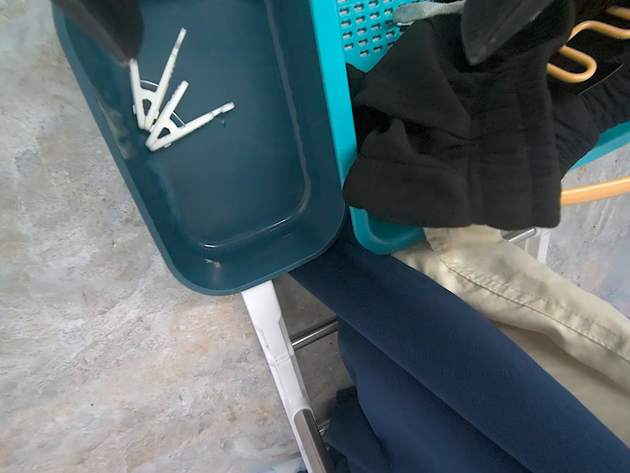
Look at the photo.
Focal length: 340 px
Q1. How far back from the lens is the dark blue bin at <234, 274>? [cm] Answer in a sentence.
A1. Relative to the camera, the dark blue bin at <234, 274> sits at a depth of 31.0 centimeters.

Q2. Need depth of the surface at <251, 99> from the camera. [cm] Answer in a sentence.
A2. In this image, the depth of the surface at <251, 99> is roughly 30.3 centimeters.

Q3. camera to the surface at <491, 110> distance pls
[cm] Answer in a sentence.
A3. The surface at <491, 110> lies at roughly 20.4 centimeters from the camera.

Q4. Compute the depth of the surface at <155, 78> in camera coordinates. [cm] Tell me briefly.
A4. The surface at <155, 78> sits 26.6 centimeters from the camera.

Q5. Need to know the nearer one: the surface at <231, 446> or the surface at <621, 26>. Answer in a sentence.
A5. Of the surface at <231, 446> and the surface at <621, 26>, the shallower in depth is the surface at <621, 26>.

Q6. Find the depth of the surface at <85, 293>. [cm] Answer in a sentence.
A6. Measured from the camera, the surface at <85, 293> is 30.8 centimeters away.

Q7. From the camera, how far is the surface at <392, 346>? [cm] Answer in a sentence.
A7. Relative to the camera, the surface at <392, 346> sits at a depth of 20.3 centimeters.

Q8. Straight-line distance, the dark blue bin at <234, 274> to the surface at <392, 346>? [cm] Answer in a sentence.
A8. In the real scene, the dark blue bin at <234, 274> and the surface at <392, 346> are separated by 16.4 centimeters, point to point.

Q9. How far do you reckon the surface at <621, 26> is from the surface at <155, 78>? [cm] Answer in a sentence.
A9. The 3D distance between the surface at <621, 26> and the surface at <155, 78> comes to 33.5 centimeters.

